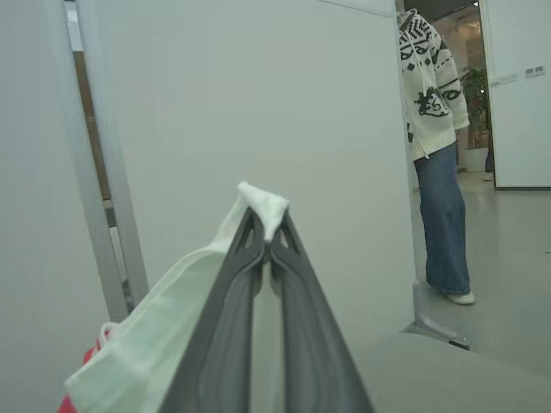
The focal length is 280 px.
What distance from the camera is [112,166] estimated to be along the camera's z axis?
539mm

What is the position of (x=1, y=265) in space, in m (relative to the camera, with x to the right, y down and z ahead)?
(-0.472, 0.104, 0.441)

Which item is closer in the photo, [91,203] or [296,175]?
[91,203]

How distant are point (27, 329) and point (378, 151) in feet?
3.536

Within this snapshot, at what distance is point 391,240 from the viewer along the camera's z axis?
108.7cm

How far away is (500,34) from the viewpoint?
3405mm

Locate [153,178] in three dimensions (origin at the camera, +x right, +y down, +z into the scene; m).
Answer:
(-0.262, -0.061, 0.586)

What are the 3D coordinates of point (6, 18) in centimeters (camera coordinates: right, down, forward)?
(-47.0, -33.0, 42.4)

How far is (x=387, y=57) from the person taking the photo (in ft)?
3.412

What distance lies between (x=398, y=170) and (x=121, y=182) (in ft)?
3.149

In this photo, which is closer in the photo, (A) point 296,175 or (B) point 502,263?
(A) point 296,175

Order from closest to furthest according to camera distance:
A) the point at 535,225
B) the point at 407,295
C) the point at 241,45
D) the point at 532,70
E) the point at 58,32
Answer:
the point at 58,32 → the point at 241,45 → the point at 407,295 → the point at 535,225 → the point at 532,70

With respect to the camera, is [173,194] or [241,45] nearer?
[173,194]

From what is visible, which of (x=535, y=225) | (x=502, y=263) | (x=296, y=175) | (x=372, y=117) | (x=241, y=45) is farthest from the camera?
(x=535, y=225)

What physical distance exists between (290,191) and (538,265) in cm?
190.9

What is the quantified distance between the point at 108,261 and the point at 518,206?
381.1cm

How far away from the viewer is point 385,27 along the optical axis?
1.033 metres

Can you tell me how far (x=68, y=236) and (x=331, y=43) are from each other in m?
0.899

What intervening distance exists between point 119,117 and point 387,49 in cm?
97.3

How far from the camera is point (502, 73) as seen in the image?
3.495 meters

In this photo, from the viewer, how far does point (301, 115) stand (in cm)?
82.0

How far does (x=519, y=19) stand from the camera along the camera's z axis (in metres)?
3.214

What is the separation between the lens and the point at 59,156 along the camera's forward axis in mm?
486
